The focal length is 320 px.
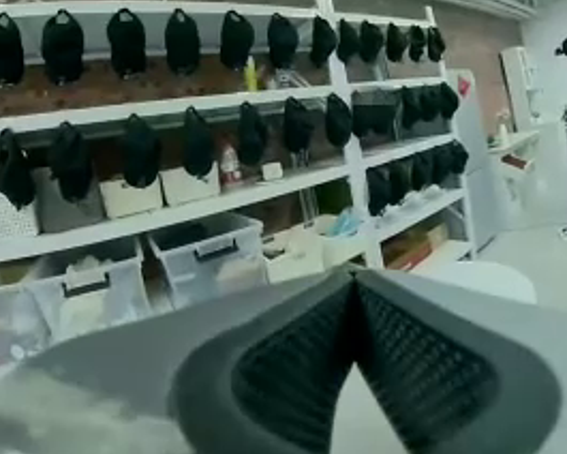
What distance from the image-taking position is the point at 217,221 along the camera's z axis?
166.8 centimetres

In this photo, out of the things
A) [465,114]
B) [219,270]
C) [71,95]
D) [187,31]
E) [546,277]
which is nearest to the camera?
[187,31]

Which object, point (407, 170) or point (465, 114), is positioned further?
point (465, 114)

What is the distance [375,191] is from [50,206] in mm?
1447

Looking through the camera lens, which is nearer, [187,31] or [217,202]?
[187,31]

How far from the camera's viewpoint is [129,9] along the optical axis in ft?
3.348

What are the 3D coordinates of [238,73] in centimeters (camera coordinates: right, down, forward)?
(-31.3, -93.7, 188.6)

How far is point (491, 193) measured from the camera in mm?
2396

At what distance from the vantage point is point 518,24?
358.0 cm

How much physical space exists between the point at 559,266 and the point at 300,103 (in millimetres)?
2001

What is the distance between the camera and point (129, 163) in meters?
1.135

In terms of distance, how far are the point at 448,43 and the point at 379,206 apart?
2473 mm

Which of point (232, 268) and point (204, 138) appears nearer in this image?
point (204, 138)

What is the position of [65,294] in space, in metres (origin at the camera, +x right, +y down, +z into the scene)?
(-0.752, 0.272, 1.106)

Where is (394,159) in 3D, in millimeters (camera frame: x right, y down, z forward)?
(642, -370, 1777)

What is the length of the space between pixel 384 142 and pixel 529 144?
1.984 metres

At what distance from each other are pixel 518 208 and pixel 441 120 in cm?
152.9

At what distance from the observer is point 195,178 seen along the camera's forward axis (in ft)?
4.533

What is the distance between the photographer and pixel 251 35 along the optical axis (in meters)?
1.207

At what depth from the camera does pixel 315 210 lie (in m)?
2.239

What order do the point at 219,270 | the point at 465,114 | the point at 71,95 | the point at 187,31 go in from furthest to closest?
the point at 465,114
the point at 71,95
the point at 219,270
the point at 187,31

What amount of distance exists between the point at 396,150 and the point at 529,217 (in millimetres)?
1895

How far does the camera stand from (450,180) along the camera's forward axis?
7.127 feet
